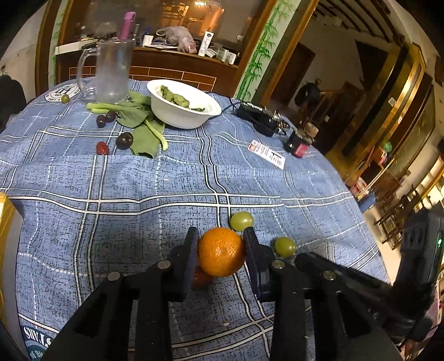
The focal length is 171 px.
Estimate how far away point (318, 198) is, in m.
0.31
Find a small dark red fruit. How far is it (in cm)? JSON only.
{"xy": [201, 279], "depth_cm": 13.3}
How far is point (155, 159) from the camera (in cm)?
21.0
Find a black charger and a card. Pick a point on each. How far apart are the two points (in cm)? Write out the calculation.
Black charger: pixel (258, 119), depth ≈ 41.2 cm
Card: pixel (267, 153), depth ≈ 35.1 cm
Difference across the image ≈ 10.3 cm
Depth difference = 41.2 - 35.1 = 6.1 cm
Distance = √(difference across the image² + depth difference²) = √(10.3² + 6.1²) = 12.0 cm
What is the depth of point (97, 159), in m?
0.17
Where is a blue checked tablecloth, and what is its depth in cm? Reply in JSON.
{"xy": [138, 181], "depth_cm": 18.8}
